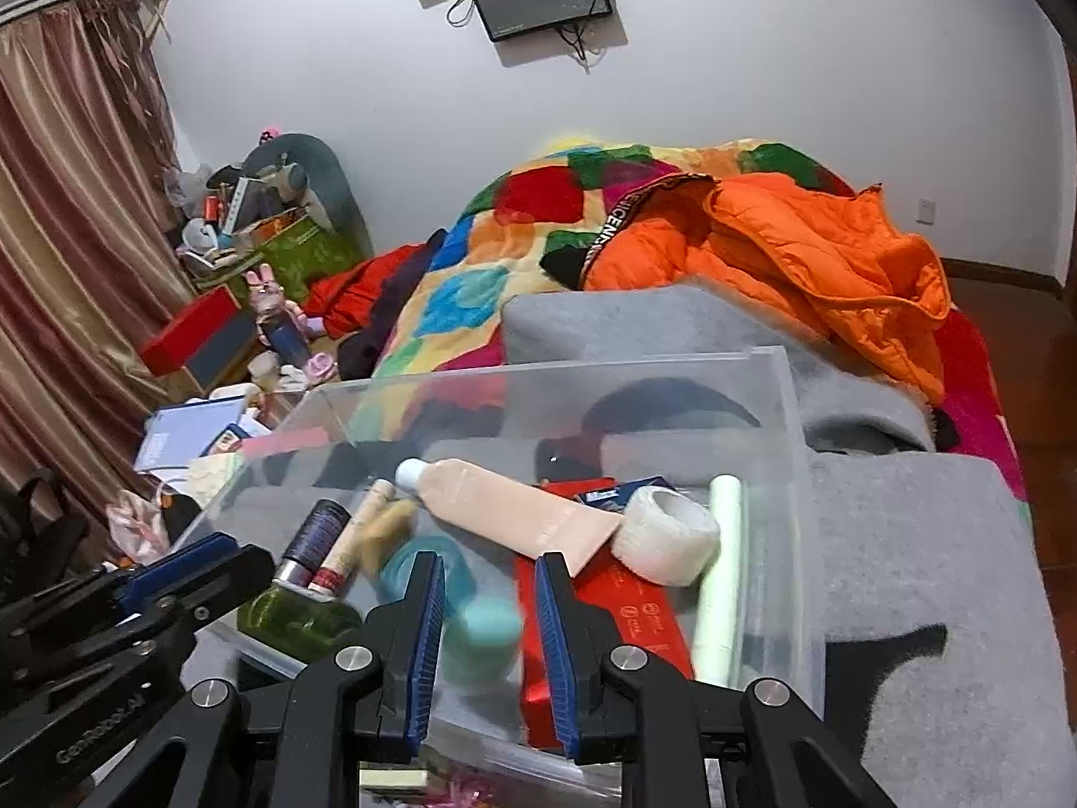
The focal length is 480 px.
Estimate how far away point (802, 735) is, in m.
0.05
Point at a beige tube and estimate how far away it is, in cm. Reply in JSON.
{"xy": [532, 522], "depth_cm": 19.5}
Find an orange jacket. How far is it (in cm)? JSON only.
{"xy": [827, 261], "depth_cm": 28.8}
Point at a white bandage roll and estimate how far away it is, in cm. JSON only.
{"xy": [665, 539], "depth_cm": 16.4}
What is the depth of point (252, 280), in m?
1.10
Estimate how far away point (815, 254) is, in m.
0.29
